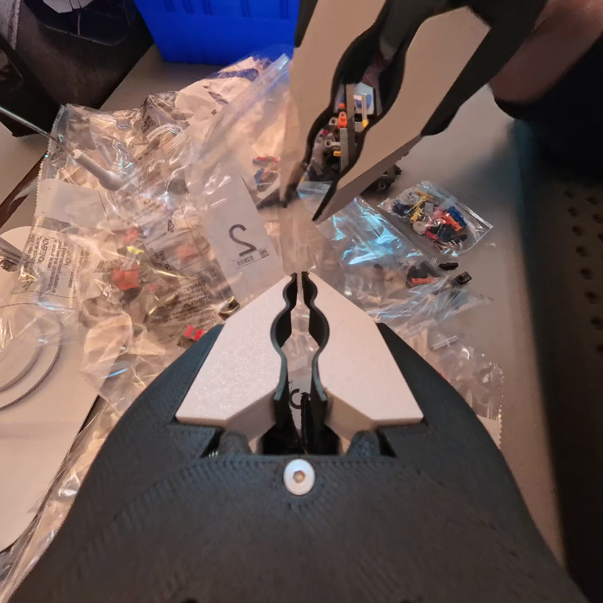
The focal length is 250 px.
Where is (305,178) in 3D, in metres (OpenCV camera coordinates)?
(0.004, -0.124, 0.255)

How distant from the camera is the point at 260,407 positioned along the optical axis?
2.65 inches

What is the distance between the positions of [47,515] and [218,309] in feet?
0.491

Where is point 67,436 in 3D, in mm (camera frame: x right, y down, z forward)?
(-164, 95, 177)

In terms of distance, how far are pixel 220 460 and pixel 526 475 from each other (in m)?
0.224

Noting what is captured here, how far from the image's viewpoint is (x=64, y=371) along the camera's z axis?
0.635 ft

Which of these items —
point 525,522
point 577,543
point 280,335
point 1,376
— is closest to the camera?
point 525,522

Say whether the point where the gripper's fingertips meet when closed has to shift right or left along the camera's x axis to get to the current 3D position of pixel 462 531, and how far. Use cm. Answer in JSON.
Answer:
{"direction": "right", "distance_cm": 2.7}

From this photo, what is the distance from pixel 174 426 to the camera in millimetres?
62

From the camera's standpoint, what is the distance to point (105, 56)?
0.319m

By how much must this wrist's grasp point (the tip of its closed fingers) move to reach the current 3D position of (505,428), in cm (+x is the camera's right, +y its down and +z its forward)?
(14.7, 10.7, 3.1)

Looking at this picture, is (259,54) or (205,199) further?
(259,54)

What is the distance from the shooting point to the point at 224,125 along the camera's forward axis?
0.606 ft

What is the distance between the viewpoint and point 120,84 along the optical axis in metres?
0.340

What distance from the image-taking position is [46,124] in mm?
295

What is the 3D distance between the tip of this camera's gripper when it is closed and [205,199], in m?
0.084

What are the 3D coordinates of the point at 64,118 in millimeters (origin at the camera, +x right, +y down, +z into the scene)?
(-238, -184, 254)

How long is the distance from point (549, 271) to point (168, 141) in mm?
375

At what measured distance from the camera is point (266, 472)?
0.163ft

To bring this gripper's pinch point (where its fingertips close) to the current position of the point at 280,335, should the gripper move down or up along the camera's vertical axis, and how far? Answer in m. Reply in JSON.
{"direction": "down", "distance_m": 0.029}

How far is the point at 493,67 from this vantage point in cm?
10.3

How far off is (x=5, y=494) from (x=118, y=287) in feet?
0.489

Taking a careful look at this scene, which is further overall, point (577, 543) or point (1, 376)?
point (1, 376)

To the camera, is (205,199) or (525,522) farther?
(205,199)

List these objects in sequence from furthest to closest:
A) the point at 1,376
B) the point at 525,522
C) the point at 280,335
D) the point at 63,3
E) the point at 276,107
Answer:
the point at 63,3, the point at 276,107, the point at 1,376, the point at 280,335, the point at 525,522

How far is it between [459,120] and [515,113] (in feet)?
0.396

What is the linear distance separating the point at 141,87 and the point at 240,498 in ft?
1.574
